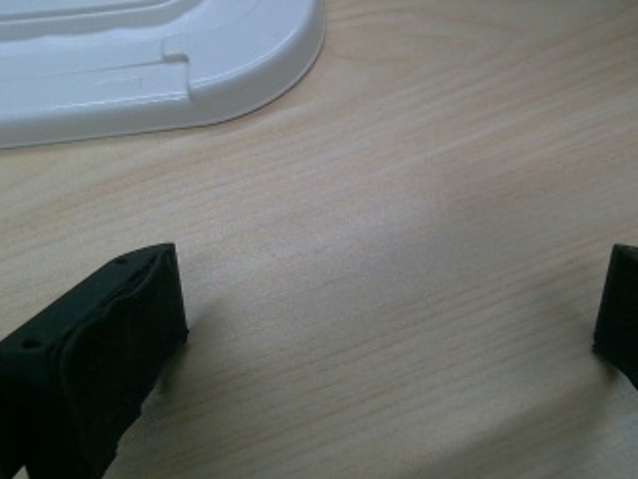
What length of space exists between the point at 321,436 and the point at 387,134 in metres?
0.082

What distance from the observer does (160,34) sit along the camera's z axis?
0.139m

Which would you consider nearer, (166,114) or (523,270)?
(523,270)

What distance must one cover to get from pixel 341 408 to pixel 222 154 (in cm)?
7.6

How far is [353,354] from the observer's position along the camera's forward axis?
99 millimetres

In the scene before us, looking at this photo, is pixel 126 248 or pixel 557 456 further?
pixel 126 248

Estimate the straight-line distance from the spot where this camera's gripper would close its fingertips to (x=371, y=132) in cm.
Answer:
4.1

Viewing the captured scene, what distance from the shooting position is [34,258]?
117 mm

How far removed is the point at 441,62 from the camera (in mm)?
136

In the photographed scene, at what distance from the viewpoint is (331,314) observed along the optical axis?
4.09 inches

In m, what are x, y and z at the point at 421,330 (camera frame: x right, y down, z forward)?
(0.024, 0.021, 0.100)

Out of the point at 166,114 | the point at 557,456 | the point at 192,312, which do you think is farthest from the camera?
the point at 166,114

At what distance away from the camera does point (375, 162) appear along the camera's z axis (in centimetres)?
12.1

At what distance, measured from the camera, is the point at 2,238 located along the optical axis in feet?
0.395

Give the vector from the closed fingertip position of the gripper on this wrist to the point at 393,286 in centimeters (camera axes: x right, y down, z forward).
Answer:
(0.0, 0.4, -0.7)

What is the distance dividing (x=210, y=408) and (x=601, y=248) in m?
0.102

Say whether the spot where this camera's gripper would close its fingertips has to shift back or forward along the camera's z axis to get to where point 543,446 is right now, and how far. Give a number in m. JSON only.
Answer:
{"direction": "back", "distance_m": 0.025}

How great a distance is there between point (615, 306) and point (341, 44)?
11.2cm

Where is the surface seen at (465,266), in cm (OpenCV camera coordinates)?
(3.7, 0.7, 10.6)

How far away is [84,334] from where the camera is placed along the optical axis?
2.49 inches

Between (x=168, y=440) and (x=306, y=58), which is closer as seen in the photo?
(x=168, y=440)

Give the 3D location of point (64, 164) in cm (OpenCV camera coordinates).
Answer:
(-7.3, -2.1, 12.9)

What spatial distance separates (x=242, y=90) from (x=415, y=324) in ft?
0.267

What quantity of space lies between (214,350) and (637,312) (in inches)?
3.41

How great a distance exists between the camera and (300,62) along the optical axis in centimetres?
13.3

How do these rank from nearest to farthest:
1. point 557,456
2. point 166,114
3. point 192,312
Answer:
1. point 557,456
2. point 192,312
3. point 166,114

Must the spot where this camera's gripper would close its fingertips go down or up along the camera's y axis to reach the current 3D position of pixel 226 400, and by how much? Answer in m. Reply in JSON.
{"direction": "down", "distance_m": 0.028}
